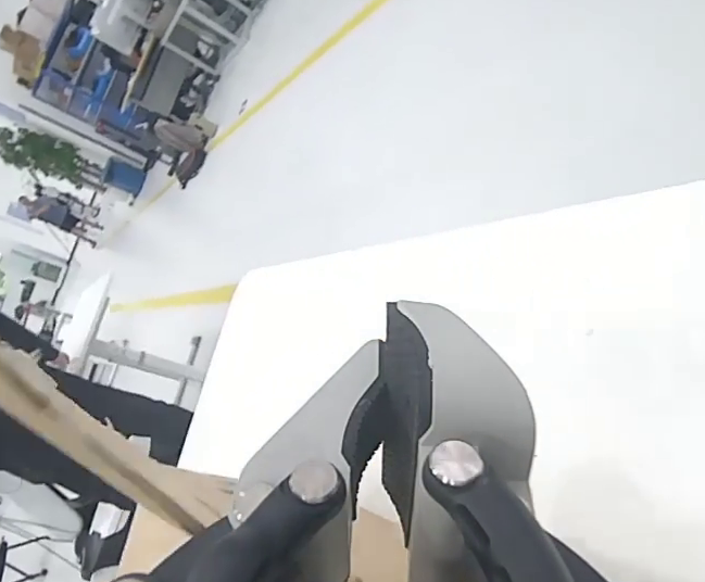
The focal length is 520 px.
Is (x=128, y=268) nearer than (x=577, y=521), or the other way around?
(x=577, y=521)

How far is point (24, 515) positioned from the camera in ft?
7.34

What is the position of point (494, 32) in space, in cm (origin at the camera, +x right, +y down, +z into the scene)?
(42.4, -78.0, 158.2)

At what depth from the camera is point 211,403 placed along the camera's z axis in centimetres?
76.1

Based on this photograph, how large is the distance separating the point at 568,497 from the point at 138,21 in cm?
548.1

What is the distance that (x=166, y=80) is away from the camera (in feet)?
15.90

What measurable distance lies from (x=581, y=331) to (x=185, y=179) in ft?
14.42

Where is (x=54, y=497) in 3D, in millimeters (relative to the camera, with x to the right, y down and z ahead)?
(-1202, 826, 2115)

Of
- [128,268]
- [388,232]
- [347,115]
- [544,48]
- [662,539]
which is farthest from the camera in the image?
[128,268]

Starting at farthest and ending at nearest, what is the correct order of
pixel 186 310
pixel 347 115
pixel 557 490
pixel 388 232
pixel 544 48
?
1. pixel 186 310
2. pixel 347 115
3. pixel 388 232
4. pixel 544 48
5. pixel 557 490

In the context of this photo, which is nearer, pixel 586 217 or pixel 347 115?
pixel 586 217

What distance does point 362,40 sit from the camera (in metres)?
2.41

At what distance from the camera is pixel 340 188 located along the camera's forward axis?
206.7 cm

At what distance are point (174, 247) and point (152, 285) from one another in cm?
38.0

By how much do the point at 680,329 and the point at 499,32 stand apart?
5.144ft

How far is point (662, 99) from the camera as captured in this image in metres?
1.01

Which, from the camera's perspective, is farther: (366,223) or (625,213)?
(366,223)

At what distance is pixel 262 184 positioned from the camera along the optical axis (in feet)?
9.29

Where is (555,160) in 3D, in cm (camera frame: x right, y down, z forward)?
(46.8, -30.8, 119.5)

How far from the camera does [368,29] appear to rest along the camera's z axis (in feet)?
7.86

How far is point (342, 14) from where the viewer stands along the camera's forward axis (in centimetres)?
275.7

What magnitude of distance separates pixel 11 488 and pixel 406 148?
1.97 metres

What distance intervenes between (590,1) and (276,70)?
94.27 inches
